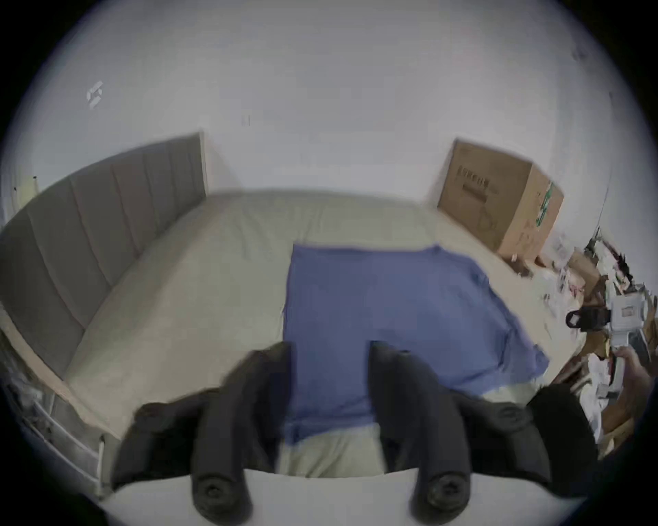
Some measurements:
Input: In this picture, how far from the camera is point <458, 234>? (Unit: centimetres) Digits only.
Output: 86.0
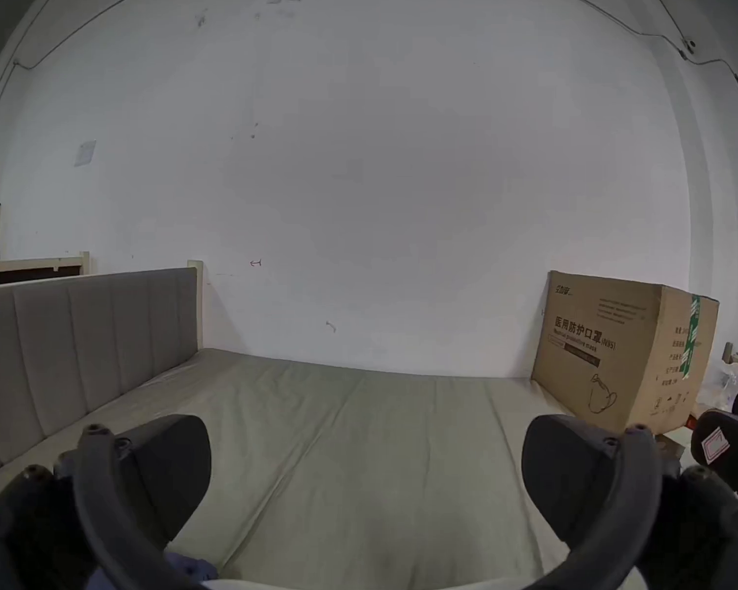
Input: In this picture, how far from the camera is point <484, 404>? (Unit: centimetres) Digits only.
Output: 86.3
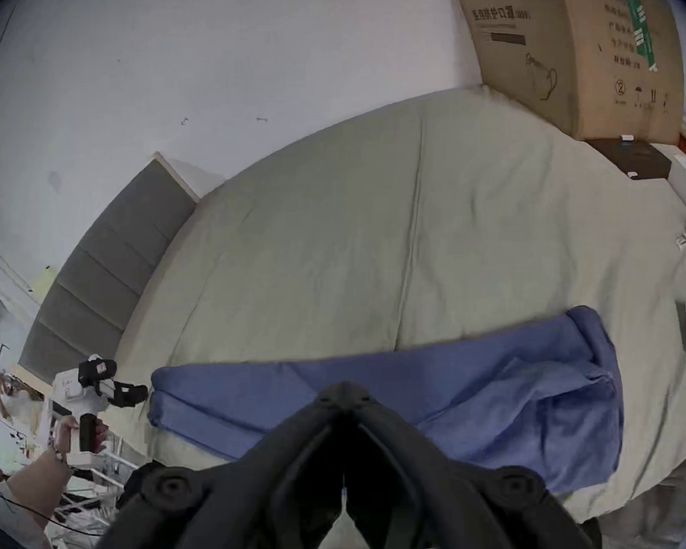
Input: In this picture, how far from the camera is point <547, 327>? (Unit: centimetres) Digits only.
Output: 19.8
